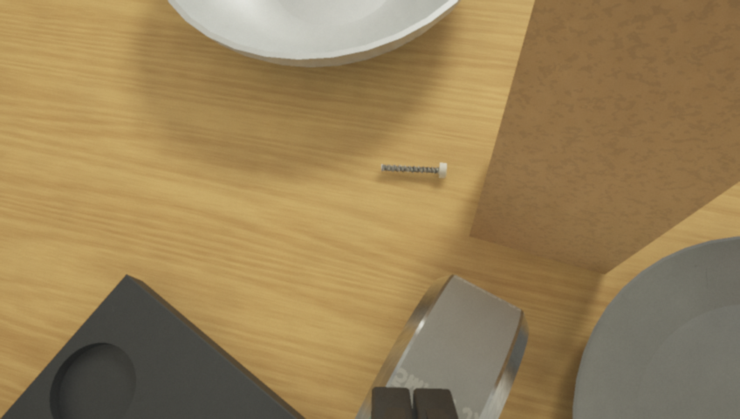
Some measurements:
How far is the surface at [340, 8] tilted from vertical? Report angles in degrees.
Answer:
90
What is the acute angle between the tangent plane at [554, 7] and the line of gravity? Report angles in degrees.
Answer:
0
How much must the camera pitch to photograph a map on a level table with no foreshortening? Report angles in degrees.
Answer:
21
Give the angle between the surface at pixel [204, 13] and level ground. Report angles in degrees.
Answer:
53
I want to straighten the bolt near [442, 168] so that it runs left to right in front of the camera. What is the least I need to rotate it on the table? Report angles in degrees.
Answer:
6
